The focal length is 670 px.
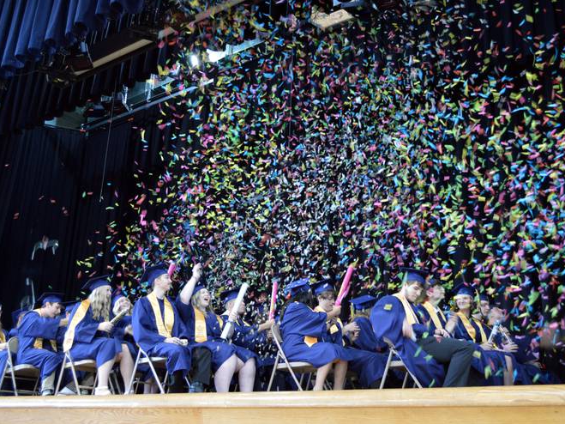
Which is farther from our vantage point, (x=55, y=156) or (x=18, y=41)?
(x=55, y=156)

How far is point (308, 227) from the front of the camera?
6828mm

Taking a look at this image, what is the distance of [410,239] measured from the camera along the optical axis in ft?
20.3

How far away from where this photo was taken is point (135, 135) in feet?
30.5

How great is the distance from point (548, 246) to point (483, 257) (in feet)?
2.29

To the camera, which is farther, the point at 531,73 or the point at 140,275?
the point at 140,275

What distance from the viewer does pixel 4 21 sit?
18.4 feet

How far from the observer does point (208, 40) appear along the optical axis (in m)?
6.37

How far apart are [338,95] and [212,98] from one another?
1674 millimetres

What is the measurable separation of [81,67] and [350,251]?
10.3 feet

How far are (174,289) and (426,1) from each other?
4.19 m

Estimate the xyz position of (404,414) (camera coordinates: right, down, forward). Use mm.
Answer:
(281, 467, 1560)

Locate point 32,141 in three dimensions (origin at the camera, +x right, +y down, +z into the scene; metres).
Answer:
(-3.53, -1.00, 9.51)

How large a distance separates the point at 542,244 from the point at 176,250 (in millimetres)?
4215

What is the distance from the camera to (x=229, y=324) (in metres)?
5.27

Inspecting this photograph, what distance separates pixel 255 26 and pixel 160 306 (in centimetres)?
256

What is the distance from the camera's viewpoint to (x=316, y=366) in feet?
16.0

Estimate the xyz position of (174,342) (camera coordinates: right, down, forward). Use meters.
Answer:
(-0.80, 0.96, 4.98)

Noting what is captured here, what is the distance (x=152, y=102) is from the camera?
9.22 m

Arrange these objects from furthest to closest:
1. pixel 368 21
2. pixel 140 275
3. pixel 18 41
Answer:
pixel 140 275 → pixel 368 21 → pixel 18 41

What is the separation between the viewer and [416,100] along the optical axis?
247 inches

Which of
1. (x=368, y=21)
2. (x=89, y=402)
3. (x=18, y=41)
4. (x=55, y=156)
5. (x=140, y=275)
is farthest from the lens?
(x=55, y=156)

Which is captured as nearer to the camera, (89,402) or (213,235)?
(89,402)
